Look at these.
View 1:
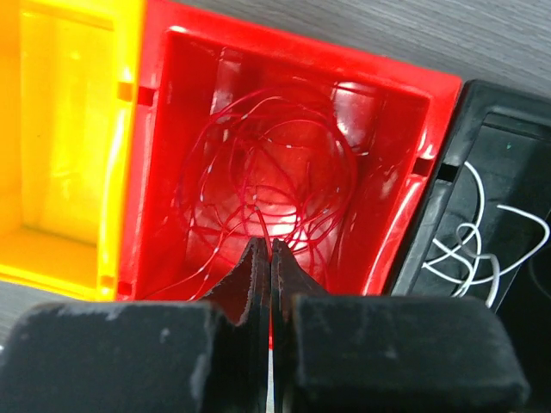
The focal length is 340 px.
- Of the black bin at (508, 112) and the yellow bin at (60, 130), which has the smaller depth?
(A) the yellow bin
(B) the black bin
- (B)
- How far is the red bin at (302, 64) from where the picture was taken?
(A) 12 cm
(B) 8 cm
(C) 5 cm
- (A)
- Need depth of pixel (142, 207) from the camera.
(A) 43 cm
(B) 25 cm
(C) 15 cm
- (C)
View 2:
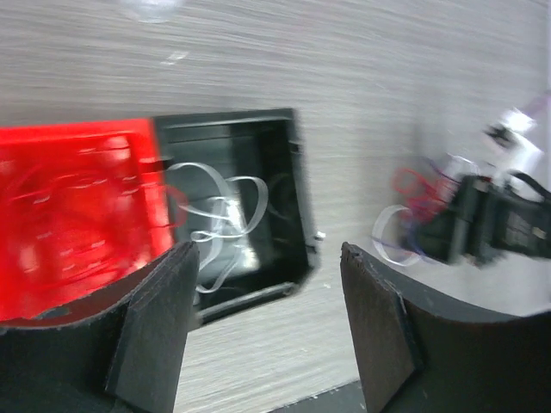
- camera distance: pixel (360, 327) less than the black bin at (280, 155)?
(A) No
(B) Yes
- (B)
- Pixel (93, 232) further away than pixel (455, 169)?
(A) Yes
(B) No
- (B)
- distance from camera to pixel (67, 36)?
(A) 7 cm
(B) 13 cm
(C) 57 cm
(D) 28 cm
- (D)
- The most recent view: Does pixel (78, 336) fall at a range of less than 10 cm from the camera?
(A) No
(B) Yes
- (B)
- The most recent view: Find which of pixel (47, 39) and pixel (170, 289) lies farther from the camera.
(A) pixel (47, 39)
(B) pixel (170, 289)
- (A)
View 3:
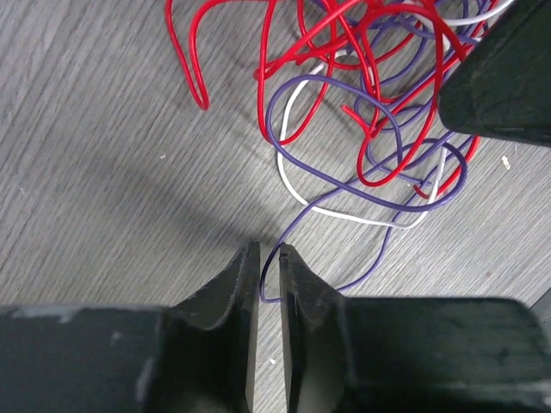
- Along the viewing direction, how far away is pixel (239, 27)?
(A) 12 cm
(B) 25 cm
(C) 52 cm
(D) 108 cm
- (A)
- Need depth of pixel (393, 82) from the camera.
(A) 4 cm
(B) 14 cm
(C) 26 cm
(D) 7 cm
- (B)
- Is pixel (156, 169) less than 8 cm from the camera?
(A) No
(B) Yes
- (A)
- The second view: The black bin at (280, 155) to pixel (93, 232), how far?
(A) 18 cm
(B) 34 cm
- (A)
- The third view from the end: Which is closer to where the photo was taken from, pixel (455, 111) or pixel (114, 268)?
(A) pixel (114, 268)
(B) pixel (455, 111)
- (B)
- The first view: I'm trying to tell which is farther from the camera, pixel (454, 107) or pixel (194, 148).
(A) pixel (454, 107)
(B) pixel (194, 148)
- (B)
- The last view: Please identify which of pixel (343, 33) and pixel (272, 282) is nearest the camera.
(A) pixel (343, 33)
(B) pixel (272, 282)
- (A)
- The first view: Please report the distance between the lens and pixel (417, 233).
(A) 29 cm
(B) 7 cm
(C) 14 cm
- (C)
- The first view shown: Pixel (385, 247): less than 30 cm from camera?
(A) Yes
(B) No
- (A)
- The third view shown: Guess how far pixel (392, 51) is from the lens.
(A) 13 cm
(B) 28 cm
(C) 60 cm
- (A)
